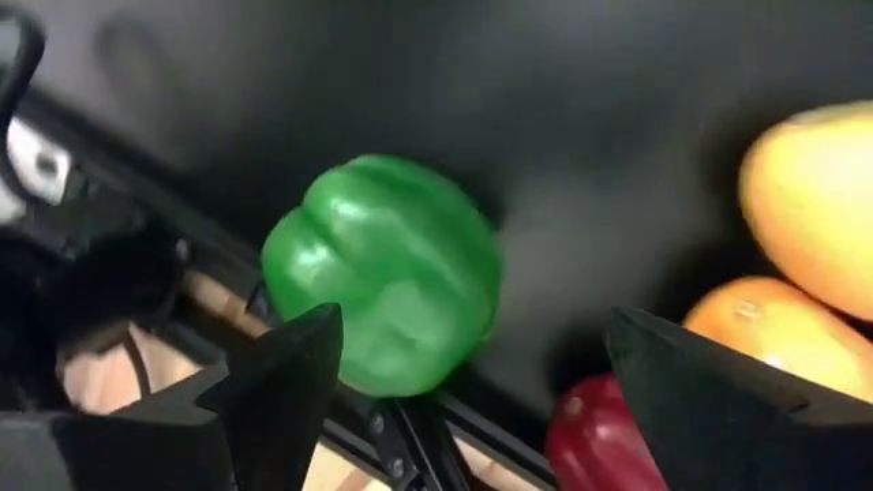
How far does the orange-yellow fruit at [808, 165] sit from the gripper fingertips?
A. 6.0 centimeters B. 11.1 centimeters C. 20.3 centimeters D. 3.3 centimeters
B
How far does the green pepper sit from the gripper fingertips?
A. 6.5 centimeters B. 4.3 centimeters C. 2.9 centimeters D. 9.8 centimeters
B
